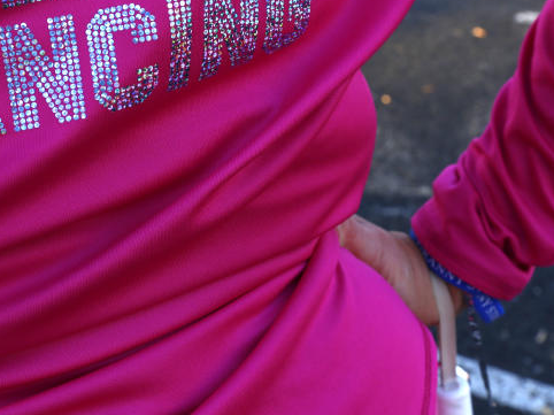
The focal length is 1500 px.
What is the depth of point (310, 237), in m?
0.71
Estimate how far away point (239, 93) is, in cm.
66.9
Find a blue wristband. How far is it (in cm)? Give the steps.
Position in the image: (475, 294)
Edge pixels: (409, 237), (498, 317)
Size in pixels = √((498 − 409)² + (317 − 237)²) = 120 px
Real size ≈ 7.0 cm
Distance = focal length × real size / size in pixels = 1500 × 7.0 / 120 = 87.5 cm
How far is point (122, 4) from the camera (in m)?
0.63
